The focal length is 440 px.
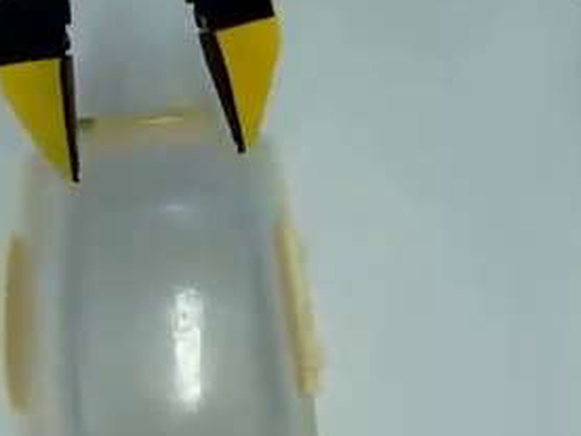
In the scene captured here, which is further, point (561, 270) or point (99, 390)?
point (561, 270)

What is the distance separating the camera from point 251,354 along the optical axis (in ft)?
0.715

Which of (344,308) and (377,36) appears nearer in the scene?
(344,308)

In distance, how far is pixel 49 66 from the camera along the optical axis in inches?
4.57

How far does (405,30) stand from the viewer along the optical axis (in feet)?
1.223

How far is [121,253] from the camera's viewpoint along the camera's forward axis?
22.7 cm

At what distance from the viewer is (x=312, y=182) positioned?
0.895 ft

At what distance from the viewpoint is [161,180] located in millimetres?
252

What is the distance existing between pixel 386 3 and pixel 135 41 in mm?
236

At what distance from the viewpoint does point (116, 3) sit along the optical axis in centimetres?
32.2

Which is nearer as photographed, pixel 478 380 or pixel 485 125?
pixel 478 380

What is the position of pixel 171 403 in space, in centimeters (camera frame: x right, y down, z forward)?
(-5.7, 9.1, 19.8)

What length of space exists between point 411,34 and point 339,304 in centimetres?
26.6

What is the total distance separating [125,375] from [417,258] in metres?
0.182

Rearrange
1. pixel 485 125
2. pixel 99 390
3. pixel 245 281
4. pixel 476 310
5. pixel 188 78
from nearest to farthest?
1. pixel 99 390
2. pixel 245 281
3. pixel 476 310
4. pixel 188 78
5. pixel 485 125

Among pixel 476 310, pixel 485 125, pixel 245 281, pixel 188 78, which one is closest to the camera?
pixel 245 281

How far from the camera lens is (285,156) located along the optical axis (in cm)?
27.7

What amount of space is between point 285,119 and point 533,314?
0.213 m

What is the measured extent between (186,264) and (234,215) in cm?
4.0

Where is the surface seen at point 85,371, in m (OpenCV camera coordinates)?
(-0.102, 0.076, 0.195)

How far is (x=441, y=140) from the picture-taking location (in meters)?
0.316

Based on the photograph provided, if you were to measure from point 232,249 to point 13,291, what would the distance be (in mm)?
124

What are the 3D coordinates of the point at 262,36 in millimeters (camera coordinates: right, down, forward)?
(-7, -58, 134)
